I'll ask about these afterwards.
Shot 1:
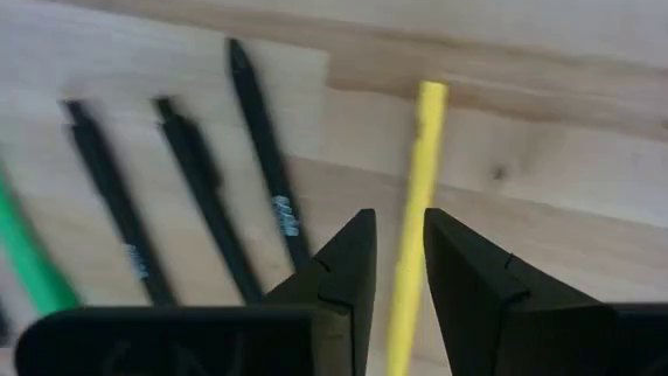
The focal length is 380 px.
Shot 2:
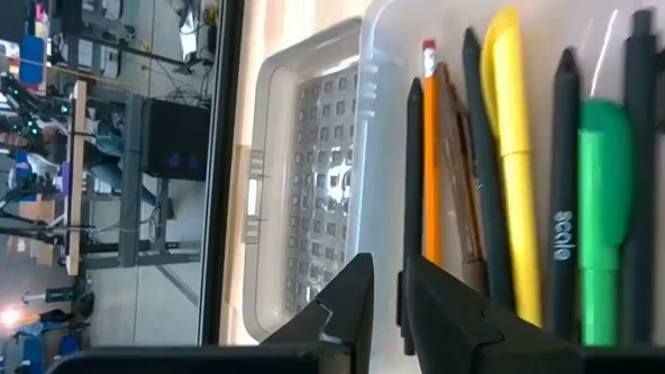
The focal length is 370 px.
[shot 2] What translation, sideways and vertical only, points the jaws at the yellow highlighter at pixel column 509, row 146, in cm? right 5.2 and up 2.7
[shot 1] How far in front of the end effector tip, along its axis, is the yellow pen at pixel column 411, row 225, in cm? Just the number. 3.9
